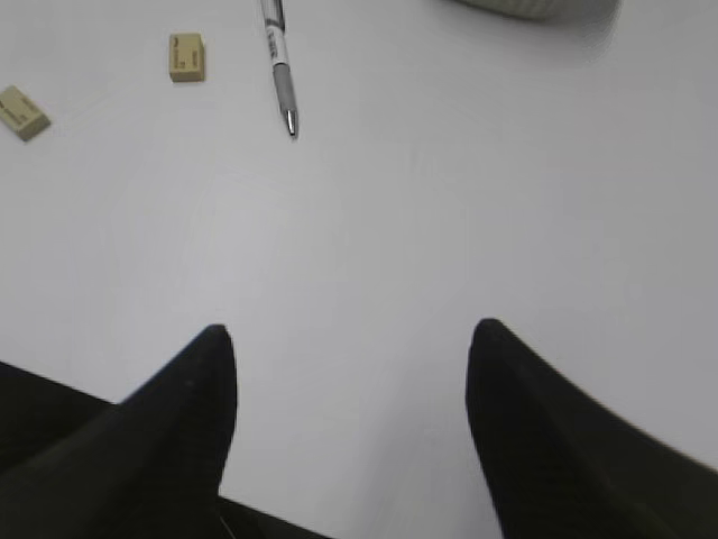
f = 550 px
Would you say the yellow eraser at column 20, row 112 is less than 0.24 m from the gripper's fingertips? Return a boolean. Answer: false
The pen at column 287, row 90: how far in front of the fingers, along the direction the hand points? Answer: 0.293 m
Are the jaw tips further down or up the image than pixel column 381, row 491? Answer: up
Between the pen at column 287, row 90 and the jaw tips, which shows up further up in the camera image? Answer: the pen at column 287, row 90
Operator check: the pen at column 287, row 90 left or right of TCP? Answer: left
